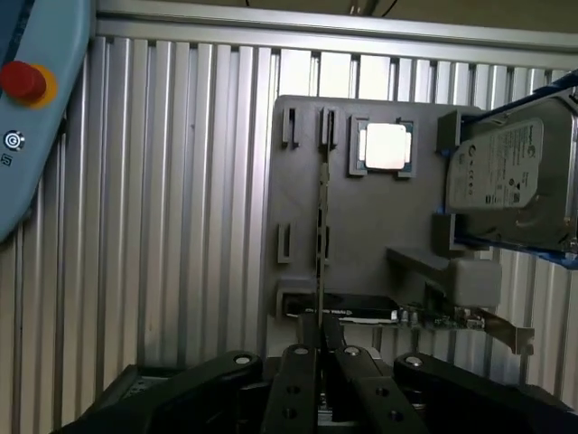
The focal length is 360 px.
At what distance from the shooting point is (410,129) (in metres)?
0.337

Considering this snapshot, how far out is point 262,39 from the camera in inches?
13.59

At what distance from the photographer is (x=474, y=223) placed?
0.983ft

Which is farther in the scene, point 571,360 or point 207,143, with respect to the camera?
point 571,360

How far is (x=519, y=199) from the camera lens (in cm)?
24.7

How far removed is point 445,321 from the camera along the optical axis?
290 millimetres

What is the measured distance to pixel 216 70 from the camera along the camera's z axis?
34.5 centimetres

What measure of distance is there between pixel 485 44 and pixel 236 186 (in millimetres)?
294

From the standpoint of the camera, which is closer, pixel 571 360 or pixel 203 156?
pixel 203 156

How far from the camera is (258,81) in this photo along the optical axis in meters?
0.347

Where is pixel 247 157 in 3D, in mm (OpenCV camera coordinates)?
(-40, -62, 350)

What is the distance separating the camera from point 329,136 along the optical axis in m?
0.316

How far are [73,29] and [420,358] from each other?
1.158ft

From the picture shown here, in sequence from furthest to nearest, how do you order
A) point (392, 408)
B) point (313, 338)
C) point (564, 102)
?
point (564, 102) → point (313, 338) → point (392, 408)

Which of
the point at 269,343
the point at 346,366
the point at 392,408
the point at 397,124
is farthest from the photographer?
the point at 269,343

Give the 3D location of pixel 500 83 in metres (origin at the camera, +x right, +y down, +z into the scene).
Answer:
(0.217, -0.141, 0.360)

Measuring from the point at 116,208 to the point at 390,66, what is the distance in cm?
30.7

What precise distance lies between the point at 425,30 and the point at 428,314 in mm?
274

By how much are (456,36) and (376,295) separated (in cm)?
27.1

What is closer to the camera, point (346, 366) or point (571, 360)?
point (346, 366)

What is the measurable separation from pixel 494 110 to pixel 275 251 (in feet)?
0.733

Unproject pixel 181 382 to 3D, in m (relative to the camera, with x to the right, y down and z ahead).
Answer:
(-0.027, 0.041, 0.089)

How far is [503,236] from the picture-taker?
0.869 feet
